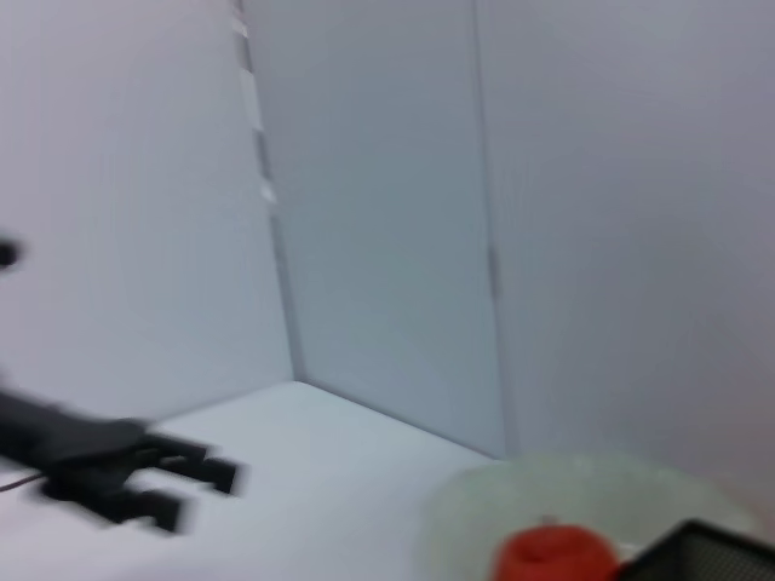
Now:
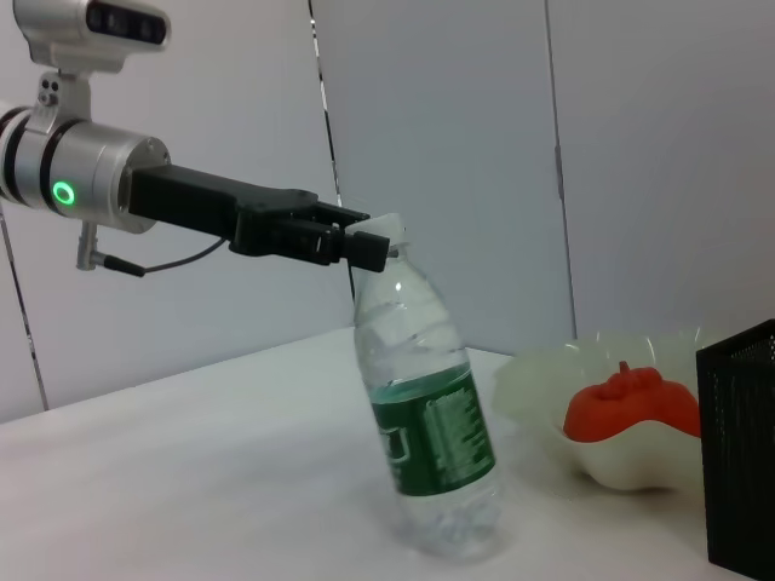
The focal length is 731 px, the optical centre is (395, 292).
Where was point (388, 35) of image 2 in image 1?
[309, 89]
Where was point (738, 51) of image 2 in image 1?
[652, 189]
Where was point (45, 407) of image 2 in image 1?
out of view
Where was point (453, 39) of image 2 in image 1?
[374, 110]
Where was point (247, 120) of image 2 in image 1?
[161, 163]
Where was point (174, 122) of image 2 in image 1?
[80, 169]
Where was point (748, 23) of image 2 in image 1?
[664, 163]
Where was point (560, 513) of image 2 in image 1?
out of view
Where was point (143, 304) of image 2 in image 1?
[46, 362]
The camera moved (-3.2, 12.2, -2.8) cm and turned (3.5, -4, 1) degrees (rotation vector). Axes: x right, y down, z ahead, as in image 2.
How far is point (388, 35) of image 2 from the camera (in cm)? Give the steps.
Match in image 1: (309, 89)
Lens distortion: small
Without the rotation = (309, 89) rotated by (-3.5, 4, -1) degrees = (358, 138)
Parallax in y = 138 - 35 = 103 px
Pixels from centre = 138 - 292 = -154 px
Depth = (focal length · move down - pixels from centre · move ahead) / parallax = (731 · 12.2 - (-154) · (-2.8)) / 103 = (8918.2 - 431.2) / 103 = 8487 / 103 = 82.4 cm
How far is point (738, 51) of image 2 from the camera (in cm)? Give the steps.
Match in image 1: (652, 189)
Lens distortion: small
Without the rotation = (652, 189) rotated by (-3.5, 4, -1) degrees = (707, 227)
Parallax in y = 227 - 51 = 176 px
Pixels from centre = 227 - 292 = -65 px
Depth = (focal length · move down - pixels from centre · move ahead) / parallax = (731 · 12.2 - (-65) · (-2.8)) / 176 = (8918.2 - 182) / 176 = 8736.2 / 176 = 49.6 cm
